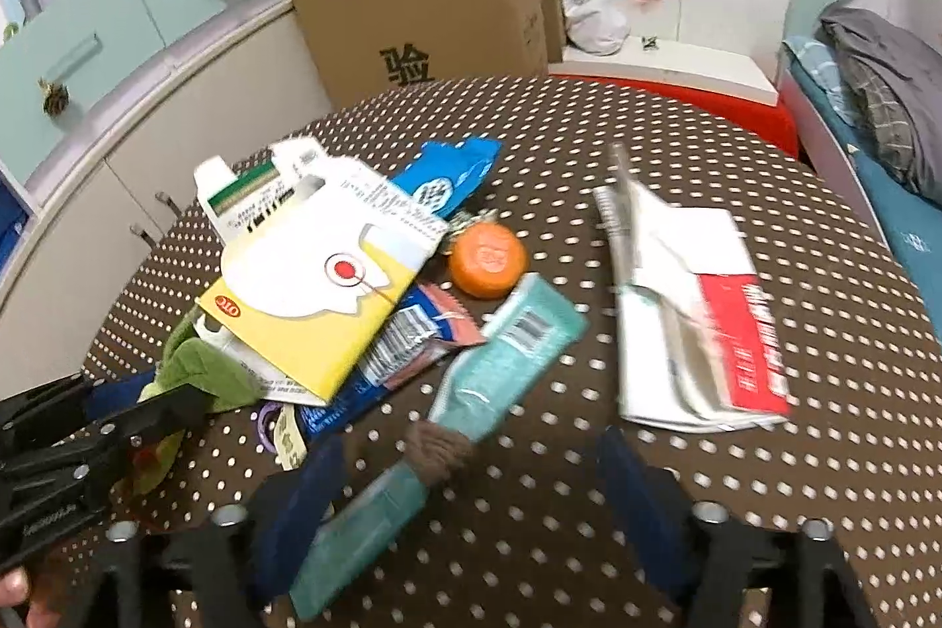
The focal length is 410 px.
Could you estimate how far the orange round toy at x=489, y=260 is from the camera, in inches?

~6.2 in

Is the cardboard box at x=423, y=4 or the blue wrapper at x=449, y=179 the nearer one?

the blue wrapper

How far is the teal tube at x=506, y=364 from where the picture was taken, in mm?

~142 mm

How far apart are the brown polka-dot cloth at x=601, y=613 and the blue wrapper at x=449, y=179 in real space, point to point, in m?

~0.181 m

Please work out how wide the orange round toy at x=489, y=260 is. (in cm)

~3.1 cm

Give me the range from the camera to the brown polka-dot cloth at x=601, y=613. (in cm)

~9.9 cm

